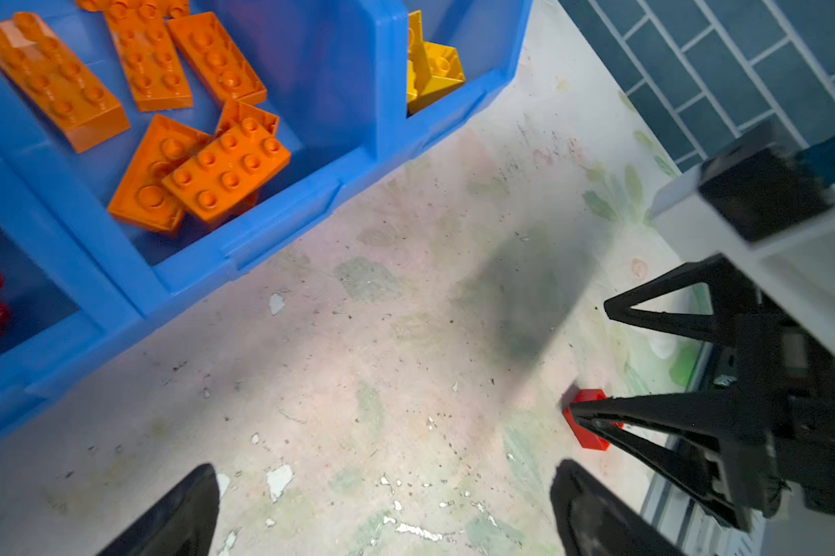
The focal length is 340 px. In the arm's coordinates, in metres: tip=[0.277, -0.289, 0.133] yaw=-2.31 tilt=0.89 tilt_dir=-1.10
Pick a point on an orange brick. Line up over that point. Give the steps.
Orange brick: pixel (25, 49)
Spot straight below the gripper: (305, 434)
Error right in the picture ≈ -0.162 m
Error up in the picture ≈ 0.181 m
Picture right, in the arm's axes = (cos(yaw), sin(yaw)) = (cos(-2.31), sin(-2.31)) = (-0.674, -0.739)
Picture up, in the arm's axes = (-sin(yaw), cos(yaw)) = (0.739, -0.674)
Move = error right × picture right + error up × picture up = -0.162 × (-0.674, -0.739) + 0.181 × (0.739, -0.674) = (0.243, -0.002) m
Goal = tip + move = (0.277, -0.289) + (0.243, -0.002) = (0.520, -0.291) m
Distance to move = √(0.243² + (-0.002)²) = 0.243 m
Lined up before the move (within 0.02 m)? 0.243 ≥ 0.02, so no
